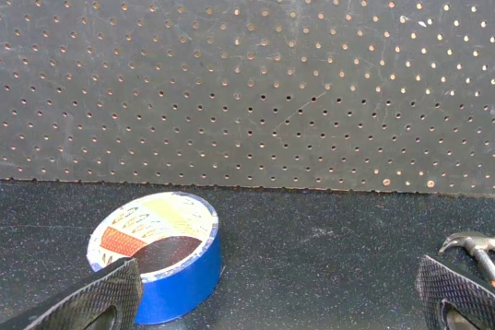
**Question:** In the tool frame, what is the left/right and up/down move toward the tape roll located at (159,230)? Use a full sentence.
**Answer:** The in-plane displacement from the gripper axis to the tape roll located at (159,230) amounts to 111 mm left and 103 mm down.

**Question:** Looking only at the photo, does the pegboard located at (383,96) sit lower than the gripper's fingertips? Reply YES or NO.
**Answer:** NO.

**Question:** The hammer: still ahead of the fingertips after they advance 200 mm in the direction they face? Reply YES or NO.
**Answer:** NO

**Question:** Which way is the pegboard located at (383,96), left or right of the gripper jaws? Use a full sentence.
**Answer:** To grasp the pegboard, the jaws have to slide right.

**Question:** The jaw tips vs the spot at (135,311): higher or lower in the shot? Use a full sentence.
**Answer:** The jaw tips are higher in the shot.

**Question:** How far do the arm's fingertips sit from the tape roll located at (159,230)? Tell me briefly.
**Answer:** Distance from the fingertips to the tape roll: 203 mm.

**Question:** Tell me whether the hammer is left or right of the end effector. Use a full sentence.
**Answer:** To line up with the hammer, the gripper must shift right.

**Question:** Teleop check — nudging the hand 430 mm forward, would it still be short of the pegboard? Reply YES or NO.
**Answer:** NO

